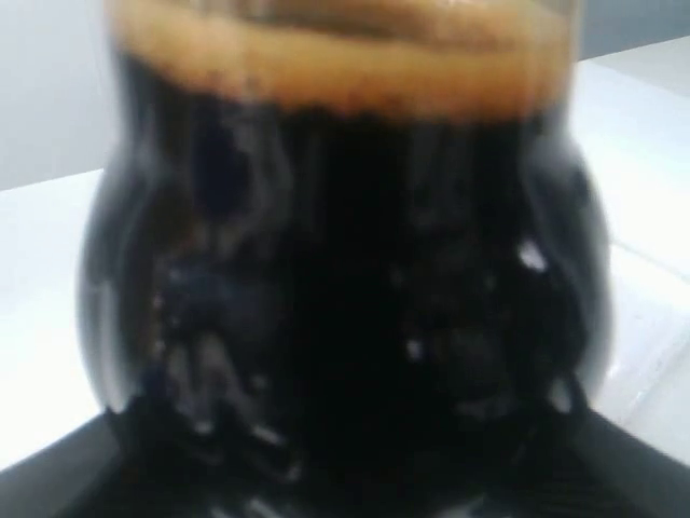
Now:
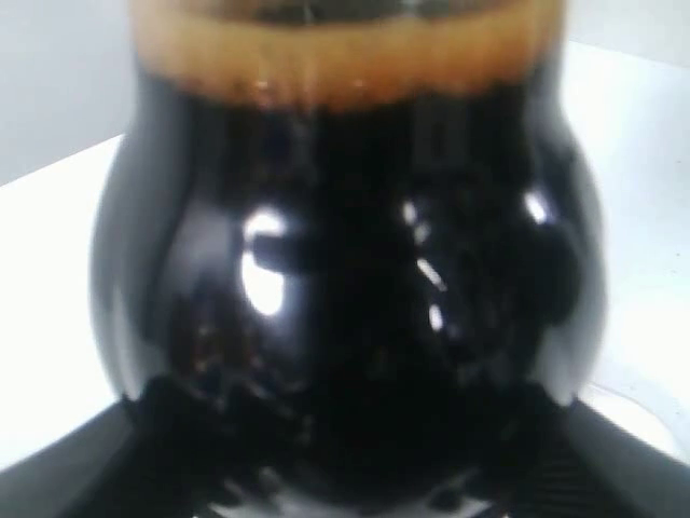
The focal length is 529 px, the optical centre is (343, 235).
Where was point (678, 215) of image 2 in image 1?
out of view
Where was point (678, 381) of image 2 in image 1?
out of view
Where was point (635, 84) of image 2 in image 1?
out of view
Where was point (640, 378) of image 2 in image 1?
out of view
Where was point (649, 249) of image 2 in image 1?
out of view
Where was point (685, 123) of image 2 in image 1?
out of view
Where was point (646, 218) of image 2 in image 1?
out of view
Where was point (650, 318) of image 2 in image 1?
out of view
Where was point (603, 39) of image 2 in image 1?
out of view
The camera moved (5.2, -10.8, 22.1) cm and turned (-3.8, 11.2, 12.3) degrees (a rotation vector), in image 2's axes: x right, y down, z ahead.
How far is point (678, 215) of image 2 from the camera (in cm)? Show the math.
In image 1: out of view, so can't triangulate
Estimated depth ~ 32.8 cm
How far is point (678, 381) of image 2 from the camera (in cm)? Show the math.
In image 1: out of view, so can't triangulate
Estimated depth ~ 23.7 cm
